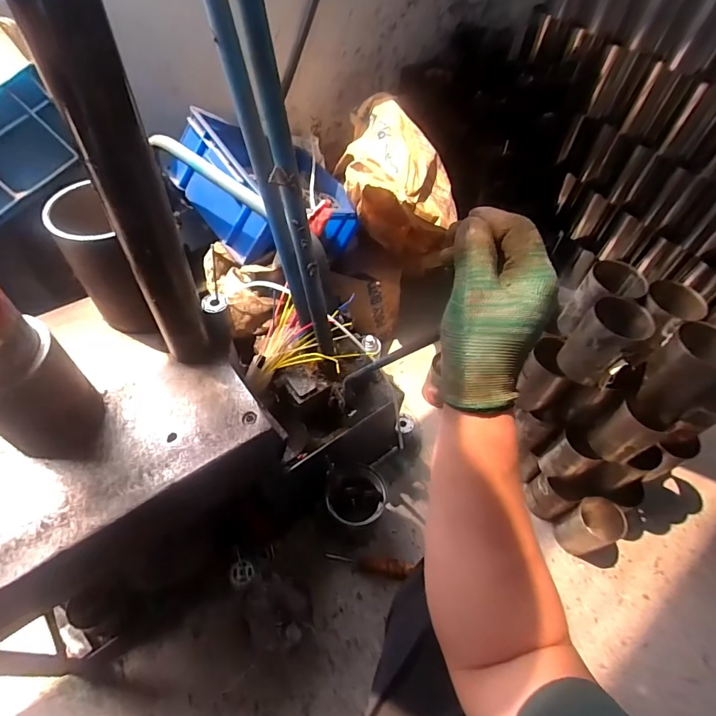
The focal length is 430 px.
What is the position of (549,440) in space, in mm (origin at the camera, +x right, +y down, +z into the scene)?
(392, 169, 883)

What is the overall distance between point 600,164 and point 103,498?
1.45 meters

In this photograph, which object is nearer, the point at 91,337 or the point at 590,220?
the point at 91,337

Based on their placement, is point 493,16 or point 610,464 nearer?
point 610,464

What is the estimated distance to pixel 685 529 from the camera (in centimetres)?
96.6

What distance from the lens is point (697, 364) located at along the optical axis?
630 millimetres

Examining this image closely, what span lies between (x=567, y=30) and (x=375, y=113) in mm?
602

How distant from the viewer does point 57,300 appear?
2.420 ft

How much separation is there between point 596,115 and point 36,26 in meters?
1.33

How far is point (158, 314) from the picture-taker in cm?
57.2

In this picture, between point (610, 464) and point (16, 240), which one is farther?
point (610, 464)

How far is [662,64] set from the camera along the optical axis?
3.438ft

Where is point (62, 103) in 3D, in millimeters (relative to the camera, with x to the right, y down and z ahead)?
(-248, -213, 361)

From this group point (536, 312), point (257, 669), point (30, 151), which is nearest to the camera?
point (536, 312)

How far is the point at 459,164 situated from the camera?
4.260ft

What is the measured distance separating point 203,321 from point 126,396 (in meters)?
0.15

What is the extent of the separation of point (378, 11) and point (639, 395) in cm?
113.1

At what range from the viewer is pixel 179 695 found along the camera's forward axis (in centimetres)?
76.5

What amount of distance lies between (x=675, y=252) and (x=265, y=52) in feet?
3.98

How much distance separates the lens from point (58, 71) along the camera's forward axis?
33.9cm

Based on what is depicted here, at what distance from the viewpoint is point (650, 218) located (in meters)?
1.18

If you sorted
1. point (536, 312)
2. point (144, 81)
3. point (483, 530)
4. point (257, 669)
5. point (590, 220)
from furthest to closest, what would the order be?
point (590, 220) → point (144, 81) → point (257, 669) → point (483, 530) → point (536, 312)

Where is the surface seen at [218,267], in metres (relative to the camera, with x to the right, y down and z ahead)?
(-0.274, -0.178, 0.849)
